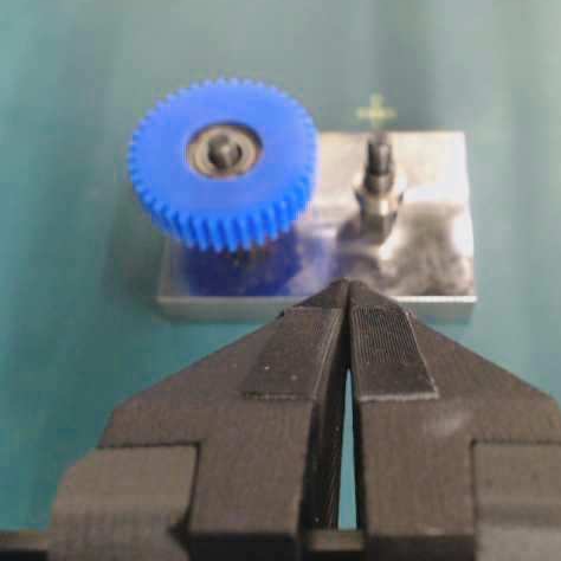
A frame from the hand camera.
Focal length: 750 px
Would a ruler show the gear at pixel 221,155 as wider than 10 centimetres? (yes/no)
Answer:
No
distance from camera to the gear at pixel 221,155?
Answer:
12.9 inches
